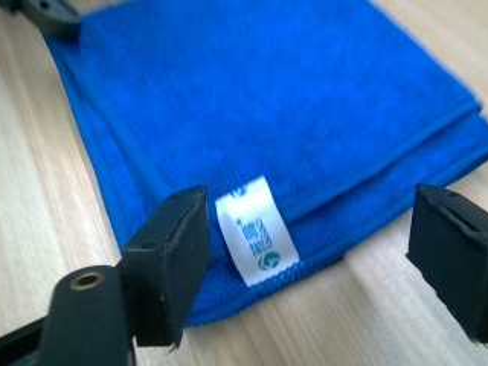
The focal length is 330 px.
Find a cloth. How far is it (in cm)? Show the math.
Location: (264, 115)
Edges: (102, 194), (405, 35)
Size in the image = √((405 - 102)² + (194 - 35)²) = 342 px
Real size ≈ 16.0 cm
Distance = focal length × real size / size in the image = 330 × 16.0 / 342 = 15.4 cm
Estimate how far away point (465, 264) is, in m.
0.071
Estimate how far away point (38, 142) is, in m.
0.145
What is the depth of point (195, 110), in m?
0.143
